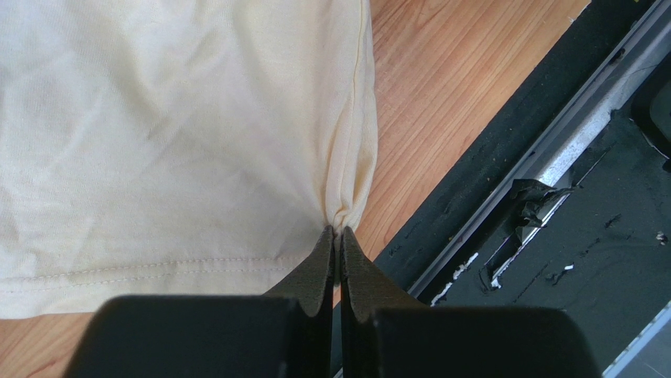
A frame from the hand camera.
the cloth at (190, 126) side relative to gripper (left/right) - Left.
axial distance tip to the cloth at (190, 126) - 2cm.
